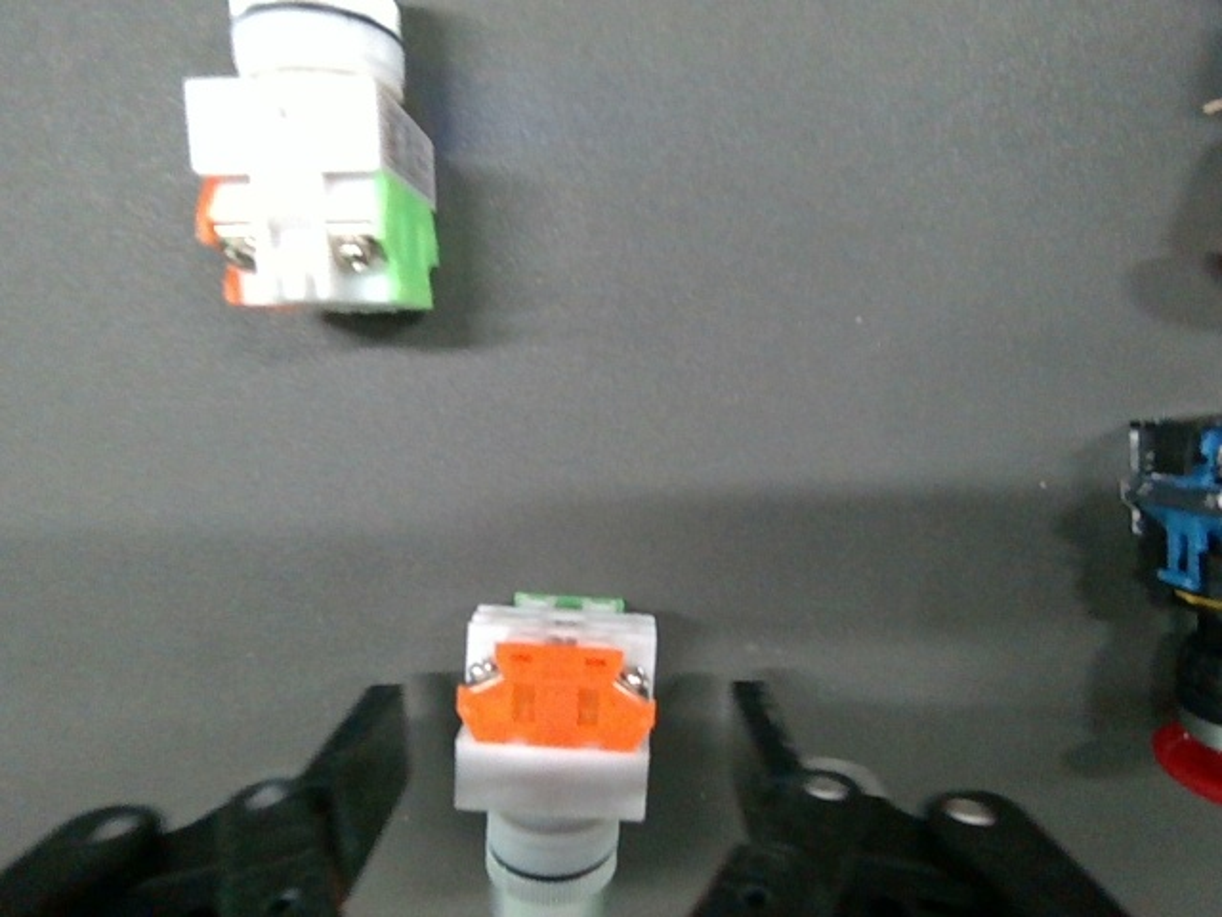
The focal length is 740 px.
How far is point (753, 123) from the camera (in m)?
0.15
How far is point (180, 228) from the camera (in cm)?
15.2
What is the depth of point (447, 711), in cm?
16.8
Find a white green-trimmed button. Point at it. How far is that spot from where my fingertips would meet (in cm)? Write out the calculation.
Where the fingertips would meet: at (570, 746), depth ≈ 16.4 cm
White green-trimmed button: at (314, 191), depth ≈ 11.7 cm
Ahead = object depth - fingertip depth = 11.7 - 16.4 = -4.7 cm
Right of the fingertips ≈ -3.8 cm
Down from the fingertips ≈ -10.6 cm
Distance = sqrt(ahead^2 + right^2 + down^2) = sqrt((-4.7)^2 + (-3.8)^2 + (-10.6)^2) = 12.2 cm
